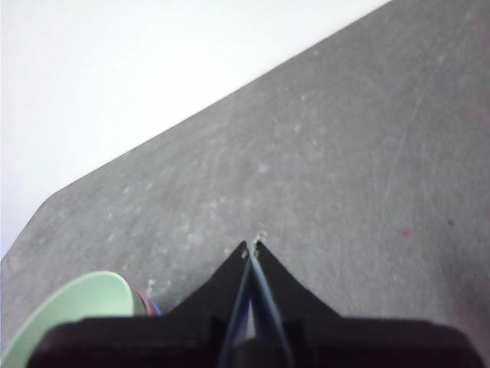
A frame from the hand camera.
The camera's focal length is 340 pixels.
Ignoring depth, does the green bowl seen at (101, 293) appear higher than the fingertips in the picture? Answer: No.
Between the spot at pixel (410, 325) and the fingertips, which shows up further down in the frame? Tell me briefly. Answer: In the frame, the spot at pixel (410, 325) appears further down.
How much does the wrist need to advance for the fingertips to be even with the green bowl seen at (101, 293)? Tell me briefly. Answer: Close to 0.159 meters.
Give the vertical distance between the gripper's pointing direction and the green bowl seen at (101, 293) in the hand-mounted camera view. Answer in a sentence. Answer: You need 0.148 meters down.
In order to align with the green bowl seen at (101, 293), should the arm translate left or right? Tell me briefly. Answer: Left, I think.
